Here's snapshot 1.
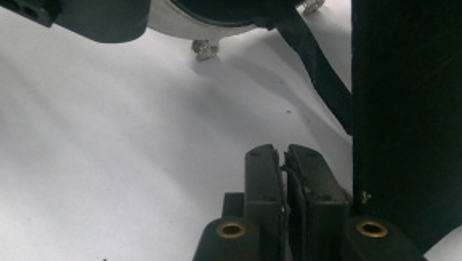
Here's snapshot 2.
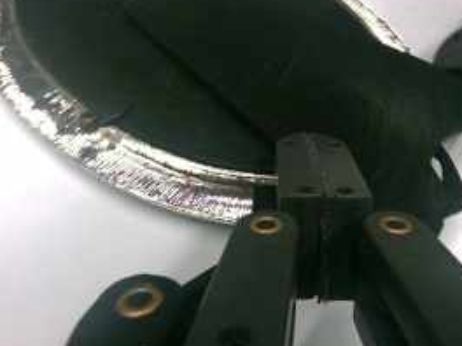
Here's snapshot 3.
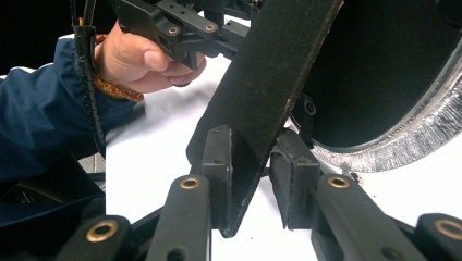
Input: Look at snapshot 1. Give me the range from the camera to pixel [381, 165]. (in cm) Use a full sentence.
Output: The image puts pixel [381, 165] at a depth of 7.4 cm.
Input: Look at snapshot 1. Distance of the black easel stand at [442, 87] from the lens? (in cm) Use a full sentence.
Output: The distance between the camera and the black easel stand at [442, 87] comes out to 8.4 cm.
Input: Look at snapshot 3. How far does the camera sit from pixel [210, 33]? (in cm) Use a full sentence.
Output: The z-distance from the camera to pixel [210, 33] is 14.6 cm.
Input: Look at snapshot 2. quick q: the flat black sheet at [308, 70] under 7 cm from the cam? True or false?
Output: False
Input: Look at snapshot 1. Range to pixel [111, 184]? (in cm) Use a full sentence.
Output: Pixel [111, 184] sits 13.1 cm from the camera.
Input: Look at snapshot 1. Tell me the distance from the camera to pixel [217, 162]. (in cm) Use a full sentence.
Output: The range from the camera to pixel [217, 162] is 13.2 cm.
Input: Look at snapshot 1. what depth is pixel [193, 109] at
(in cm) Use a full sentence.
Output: Relative to the camera, pixel [193, 109] sits at a depth of 14.8 cm.
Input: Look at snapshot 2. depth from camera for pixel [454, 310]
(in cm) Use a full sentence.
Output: The estimated depth of pixel [454, 310] from the camera is 4.5 cm.
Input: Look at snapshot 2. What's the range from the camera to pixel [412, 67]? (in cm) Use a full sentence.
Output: The depth of pixel [412, 67] is 11.4 cm.
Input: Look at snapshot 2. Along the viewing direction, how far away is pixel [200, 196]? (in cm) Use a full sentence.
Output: By my estimate, pixel [200, 196] is 10.1 cm from the camera.
